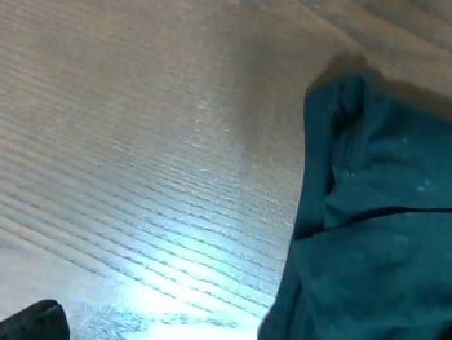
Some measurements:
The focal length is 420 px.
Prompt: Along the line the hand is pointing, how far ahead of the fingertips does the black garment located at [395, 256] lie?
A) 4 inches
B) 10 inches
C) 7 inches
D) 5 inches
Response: D

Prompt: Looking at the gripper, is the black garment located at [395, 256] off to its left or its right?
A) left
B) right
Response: B

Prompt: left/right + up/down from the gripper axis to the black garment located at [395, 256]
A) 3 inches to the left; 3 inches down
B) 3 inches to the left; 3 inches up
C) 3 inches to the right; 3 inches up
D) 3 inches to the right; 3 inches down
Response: D

